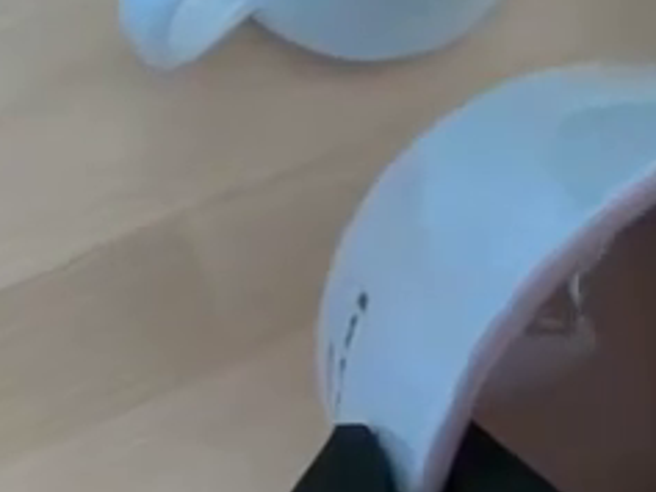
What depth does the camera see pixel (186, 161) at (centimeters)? Around 27.2 centimeters.
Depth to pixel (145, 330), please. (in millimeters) Around 262 millimeters.
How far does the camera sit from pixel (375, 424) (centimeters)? Around 9.9 centimeters.
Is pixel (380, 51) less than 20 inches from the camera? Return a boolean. True
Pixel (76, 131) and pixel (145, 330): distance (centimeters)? Around 6.3 centimeters.
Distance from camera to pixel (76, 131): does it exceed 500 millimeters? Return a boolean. False
